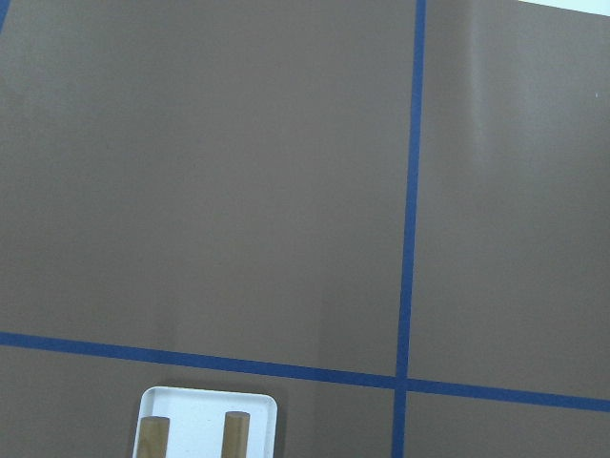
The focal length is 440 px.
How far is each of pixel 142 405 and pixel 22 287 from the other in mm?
139

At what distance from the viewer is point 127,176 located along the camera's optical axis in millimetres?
390

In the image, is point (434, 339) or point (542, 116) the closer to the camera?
point (434, 339)

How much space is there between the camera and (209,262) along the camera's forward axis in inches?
14.97

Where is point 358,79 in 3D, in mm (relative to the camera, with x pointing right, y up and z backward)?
(52, 147, -431)

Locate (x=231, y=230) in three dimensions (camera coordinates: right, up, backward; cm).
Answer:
(-6.5, 0.1, -38.8)

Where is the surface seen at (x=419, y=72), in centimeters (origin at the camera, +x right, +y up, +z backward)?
(11.3, 15.8, -43.8)

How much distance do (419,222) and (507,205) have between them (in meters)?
0.09

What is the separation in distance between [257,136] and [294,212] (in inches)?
3.11

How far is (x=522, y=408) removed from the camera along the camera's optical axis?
1.239 feet

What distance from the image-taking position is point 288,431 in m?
0.36

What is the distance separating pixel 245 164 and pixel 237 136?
28mm

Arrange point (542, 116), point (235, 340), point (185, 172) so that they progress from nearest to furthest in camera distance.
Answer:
1. point (235, 340)
2. point (185, 172)
3. point (542, 116)

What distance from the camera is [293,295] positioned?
381 millimetres

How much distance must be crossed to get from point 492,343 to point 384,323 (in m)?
0.10

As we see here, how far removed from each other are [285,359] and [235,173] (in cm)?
16.8

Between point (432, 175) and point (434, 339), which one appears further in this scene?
point (432, 175)

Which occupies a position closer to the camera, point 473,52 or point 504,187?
point 504,187

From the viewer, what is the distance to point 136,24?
422 millimetres

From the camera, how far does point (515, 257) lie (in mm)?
406

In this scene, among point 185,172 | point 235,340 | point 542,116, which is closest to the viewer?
point 235,340

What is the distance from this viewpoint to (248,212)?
0.39 m

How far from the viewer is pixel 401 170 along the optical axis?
41.5 centimetres
